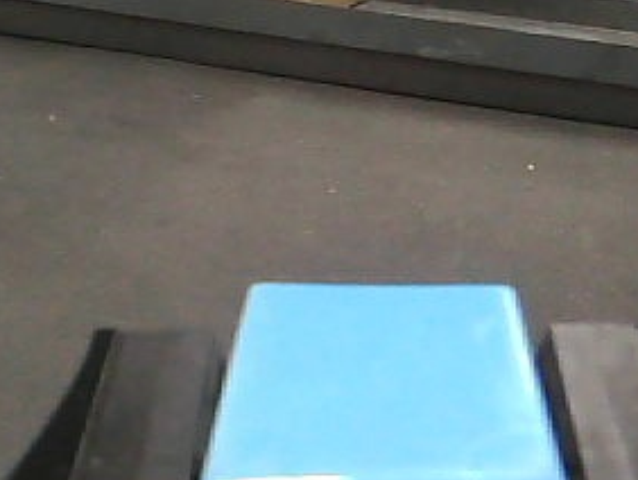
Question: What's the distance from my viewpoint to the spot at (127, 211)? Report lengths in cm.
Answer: Looks like 79.2 centimetres.

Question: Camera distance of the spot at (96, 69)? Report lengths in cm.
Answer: The depth is 102.9 centimetres.

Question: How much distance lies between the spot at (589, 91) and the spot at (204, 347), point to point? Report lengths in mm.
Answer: Around 878 millimetres, point to point.

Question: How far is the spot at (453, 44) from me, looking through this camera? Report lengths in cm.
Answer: Its depth is about 95.3 centimetres.

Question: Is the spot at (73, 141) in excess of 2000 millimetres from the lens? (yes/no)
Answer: No

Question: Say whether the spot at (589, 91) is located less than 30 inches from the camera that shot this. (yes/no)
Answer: No

